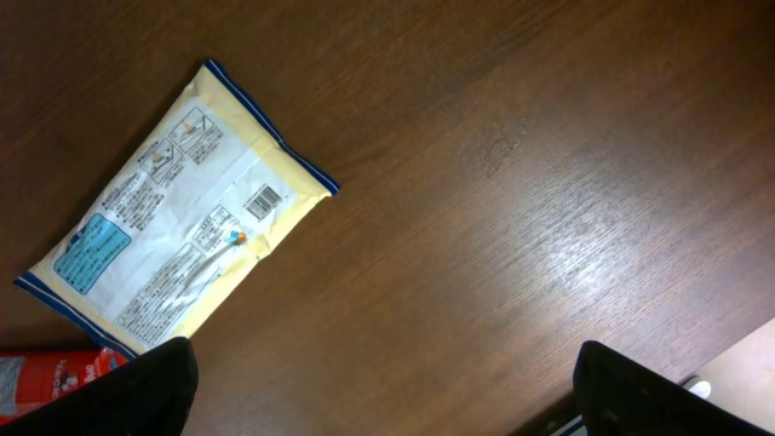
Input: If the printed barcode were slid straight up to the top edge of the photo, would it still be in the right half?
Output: no
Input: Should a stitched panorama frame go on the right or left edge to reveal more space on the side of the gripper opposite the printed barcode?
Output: right
